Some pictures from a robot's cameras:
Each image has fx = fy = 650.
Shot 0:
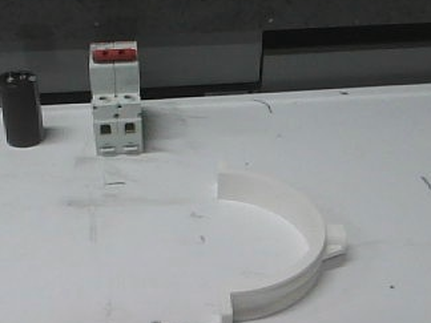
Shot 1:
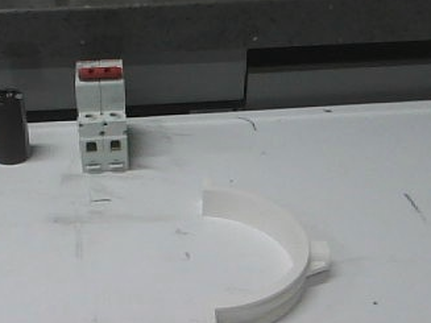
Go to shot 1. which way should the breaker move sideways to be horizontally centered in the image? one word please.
right
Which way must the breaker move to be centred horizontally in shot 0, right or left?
right
